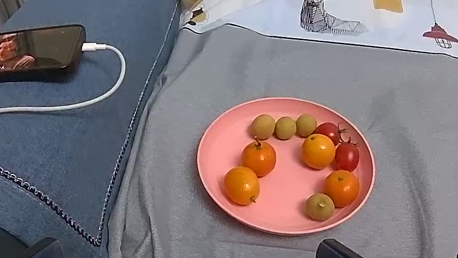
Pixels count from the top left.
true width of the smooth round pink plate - 19.7 cm
